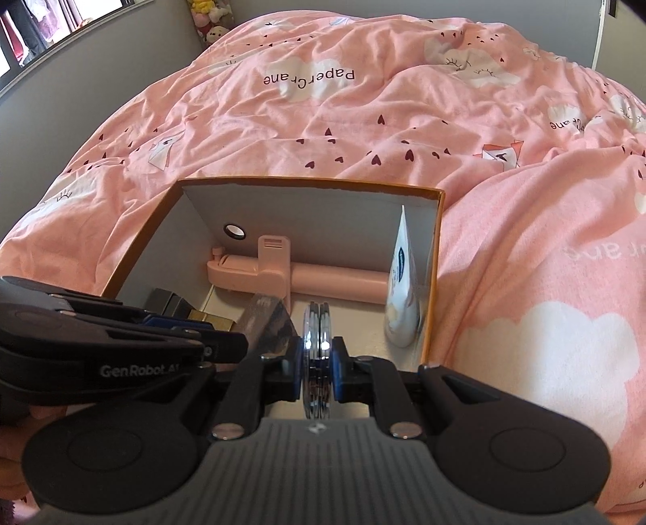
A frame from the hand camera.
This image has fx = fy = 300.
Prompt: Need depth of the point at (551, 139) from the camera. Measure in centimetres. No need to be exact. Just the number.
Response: 33

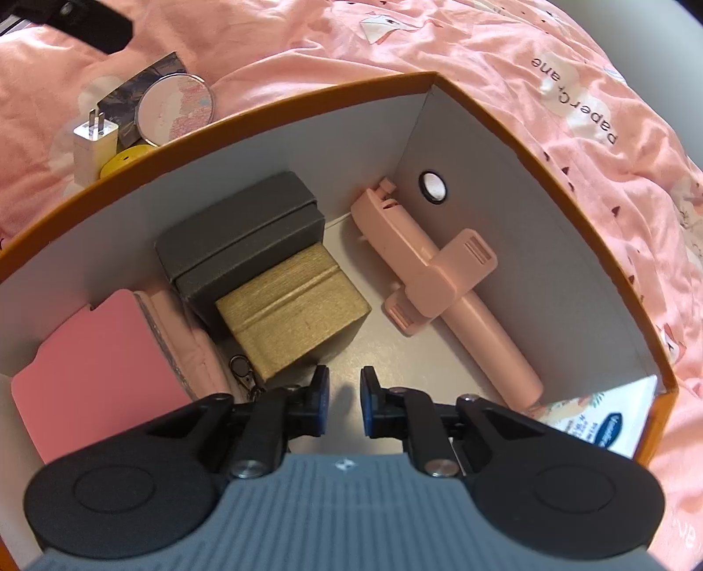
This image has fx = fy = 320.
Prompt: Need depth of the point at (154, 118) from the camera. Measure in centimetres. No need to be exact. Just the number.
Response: 22

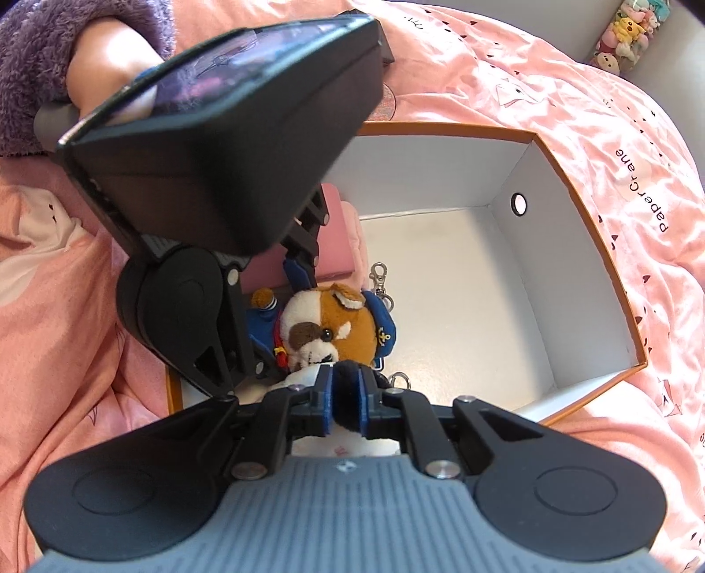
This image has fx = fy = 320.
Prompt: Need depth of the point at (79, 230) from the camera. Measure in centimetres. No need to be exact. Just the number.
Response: 18

